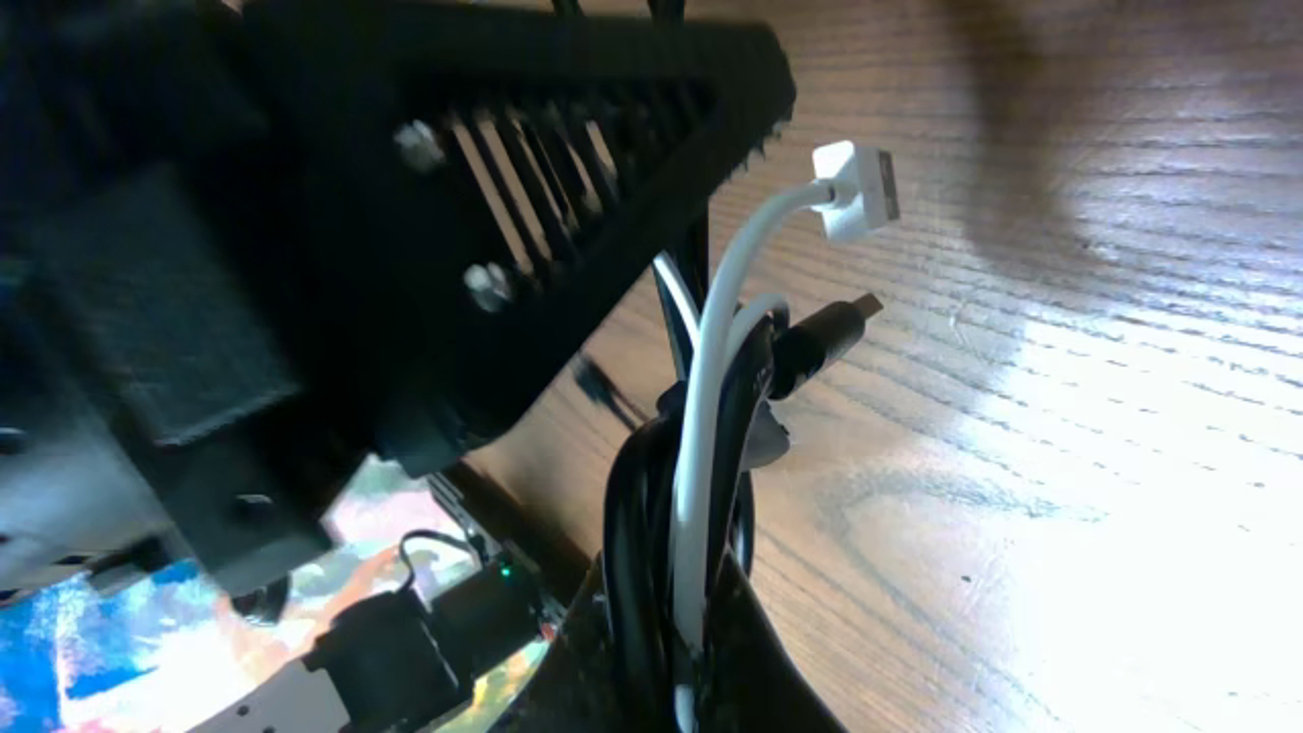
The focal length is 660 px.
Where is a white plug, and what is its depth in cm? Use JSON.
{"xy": [858, 163], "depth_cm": 14.7}
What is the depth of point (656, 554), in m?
0.078
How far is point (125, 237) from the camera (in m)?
0.068
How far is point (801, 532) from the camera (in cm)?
24.6
